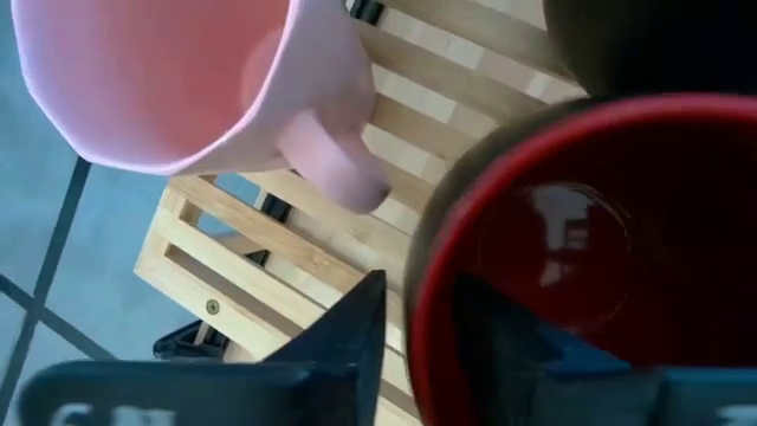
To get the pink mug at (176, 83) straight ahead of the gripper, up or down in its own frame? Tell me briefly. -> It's up in the gripper's frame.
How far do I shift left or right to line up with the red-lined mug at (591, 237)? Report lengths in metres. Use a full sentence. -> The off-center distance of the red-lined mug at (591, 237) from the gripper centerline is 0.077 m right.
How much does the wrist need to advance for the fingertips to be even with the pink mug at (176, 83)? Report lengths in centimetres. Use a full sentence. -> Only counting the approach direction, the pink mug at (176, 83) is forward of the fingertip plane by 5.5 cm.
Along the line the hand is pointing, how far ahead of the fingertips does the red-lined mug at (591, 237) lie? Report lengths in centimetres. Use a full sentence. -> Measured along the approach axis, the fingertips are short of the red-lined mug at (591, 237) by 5.0 cm.
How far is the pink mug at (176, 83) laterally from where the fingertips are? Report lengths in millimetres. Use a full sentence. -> The left/right gap between the gripper fingers and the pink mug at (176, 83) measures 88 mm left.
